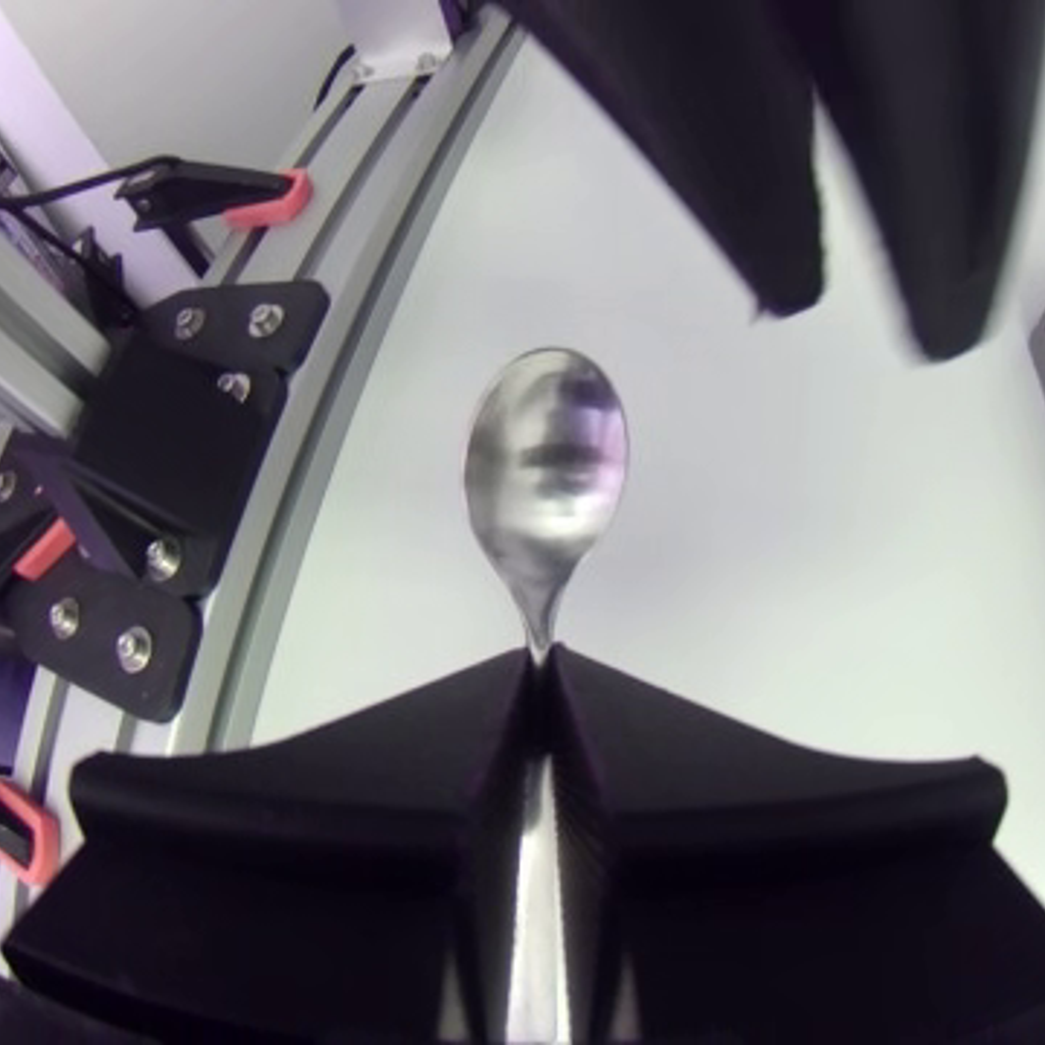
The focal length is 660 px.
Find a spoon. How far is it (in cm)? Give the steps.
Position in the image: (547, 454)
Edges: (505, 586), (582, 354)
Span in pixels = √((582 − 505)² + (586 − 354)²) = 244 px
True span ≈ 4.0 cm
Depth = focal length × true span / span in pixels = 660 × 4.0 / 244 = 10.8 cm
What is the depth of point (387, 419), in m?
0.244
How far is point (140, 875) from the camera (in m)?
0.034
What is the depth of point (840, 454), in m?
0.207
